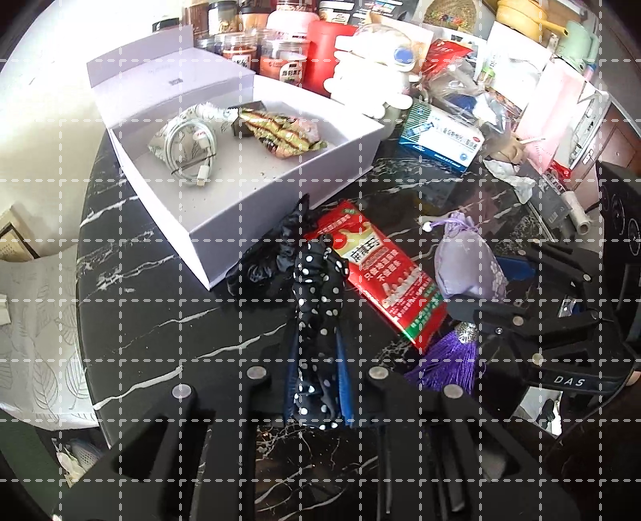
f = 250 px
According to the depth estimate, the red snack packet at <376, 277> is 18.5 centimetres from the camera.
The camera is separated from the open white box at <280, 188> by 16.4 centimetres.
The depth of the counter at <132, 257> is 16.9 centimetres.
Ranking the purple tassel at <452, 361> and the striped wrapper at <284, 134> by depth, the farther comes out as the striped wrapper.
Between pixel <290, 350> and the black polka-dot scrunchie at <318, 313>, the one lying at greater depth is the black polka-dot scrunchie at <318, 313>.
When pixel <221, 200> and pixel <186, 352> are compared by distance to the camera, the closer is pixel <186, 352>.
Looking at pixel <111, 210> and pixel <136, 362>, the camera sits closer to pixel <136, 362>.
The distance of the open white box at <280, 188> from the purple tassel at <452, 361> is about 16.6 centimetres.
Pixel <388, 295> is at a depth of 17.8 centimetres.
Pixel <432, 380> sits 13.8 centimetres from the camera.
